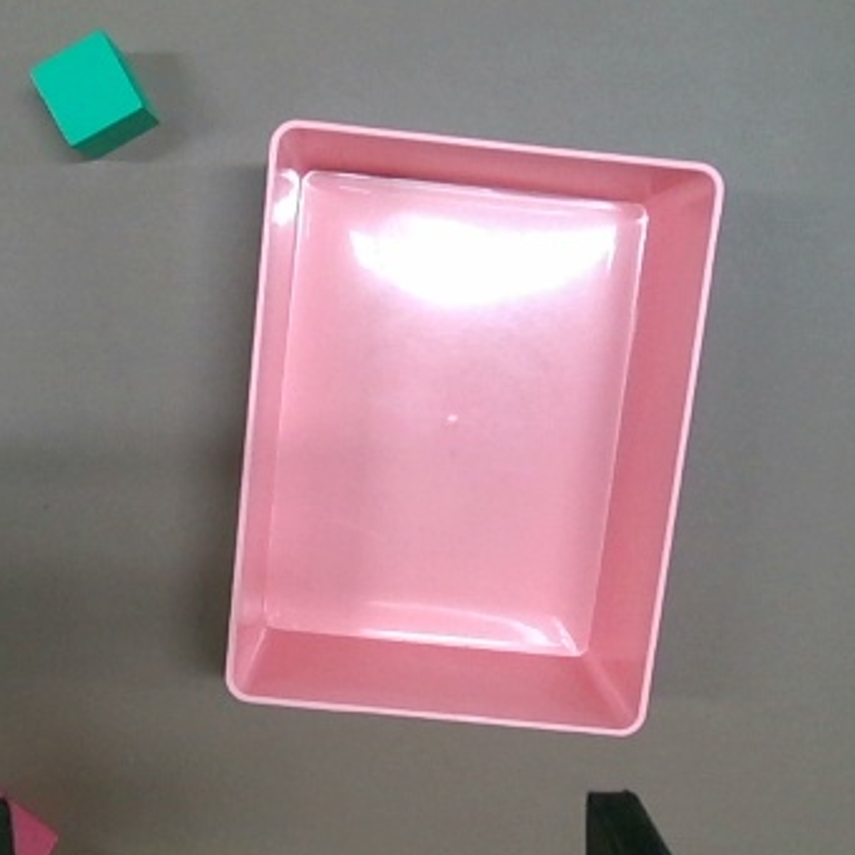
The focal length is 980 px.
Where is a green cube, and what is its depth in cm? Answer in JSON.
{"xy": [96, 96], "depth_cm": 56.0}
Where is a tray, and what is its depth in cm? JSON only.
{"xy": [262, 441], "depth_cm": 57.6}
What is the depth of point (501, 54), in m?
0.602
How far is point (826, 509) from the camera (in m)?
0.647
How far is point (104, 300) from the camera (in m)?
0.625
